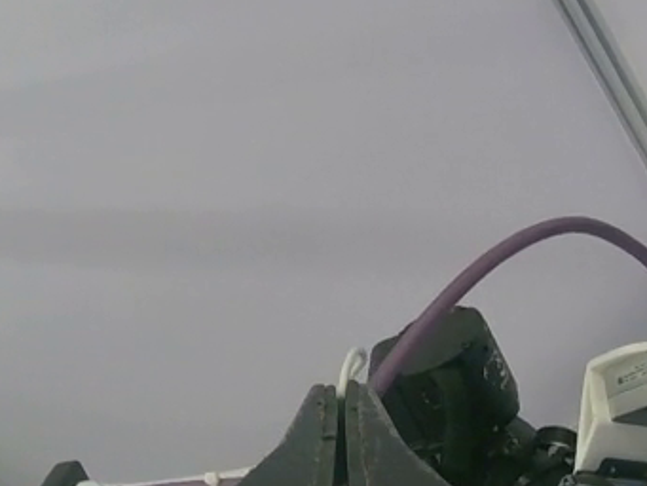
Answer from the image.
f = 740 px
point (336, 323) distance to camera: 862 millimetres
point (245, 259) / point (287, 253) distance: 48 millimetres
nearest to cam (point (448, 319)|point (245, 259)): point (448, 319)
point (156, 190) camera range: 787 millimetres
